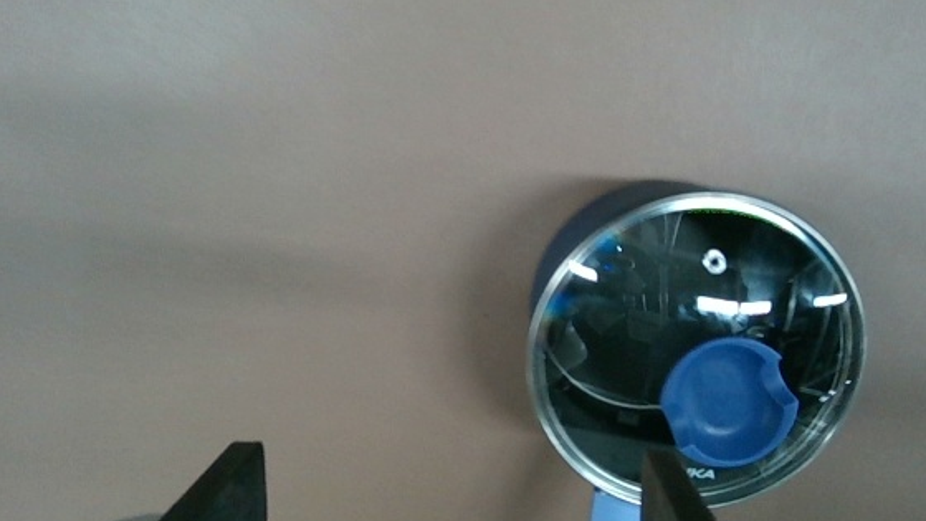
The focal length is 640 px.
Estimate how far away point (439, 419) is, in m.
0.425
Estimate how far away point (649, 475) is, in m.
0.143
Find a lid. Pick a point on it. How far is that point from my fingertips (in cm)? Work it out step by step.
Where the fingertips would meet: at (454, 484), depth ~ 16.4 cm
Lid: at (726, 363), depth ~ 28.1 cm
Forward = object depth - fingertip depth = 28.1 - 16.4 = 11.7 cm
Right of the fingertips ~ 11.2 cm
Down from the fingertips ~ -0.9 cm
Total distance = sqrt(forward**2 + right**2 + down**2) = sqrt(11.7**2 + 11.2**2 + (-0.9)**2) = 16.2 cm
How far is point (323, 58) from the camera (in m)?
0.376
